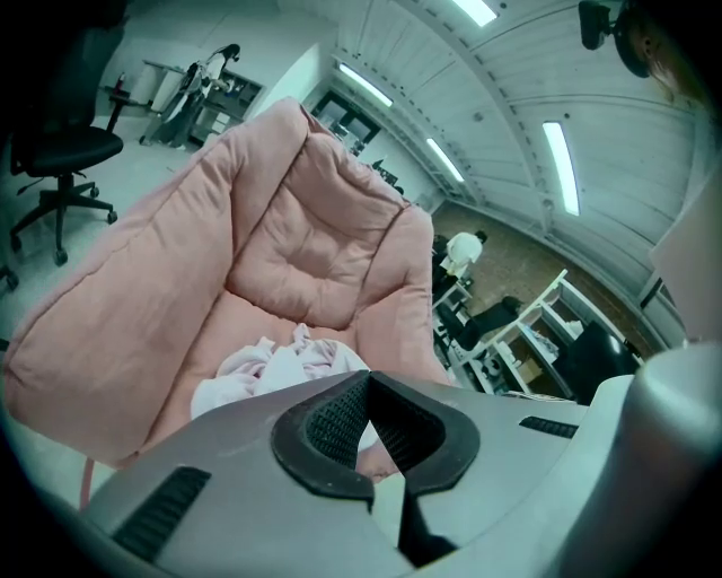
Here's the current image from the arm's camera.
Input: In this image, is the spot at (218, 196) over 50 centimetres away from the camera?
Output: Nope.
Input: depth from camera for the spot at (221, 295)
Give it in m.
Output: Approximately 0.293 metres.
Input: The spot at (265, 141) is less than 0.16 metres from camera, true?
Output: Nope.
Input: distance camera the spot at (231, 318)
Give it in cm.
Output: Roughly 28.7 centimetres.
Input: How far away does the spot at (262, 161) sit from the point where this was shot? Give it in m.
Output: I'd estimate 0.275 metres.
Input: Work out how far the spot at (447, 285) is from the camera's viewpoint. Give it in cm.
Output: That's 252.3 centimetres.
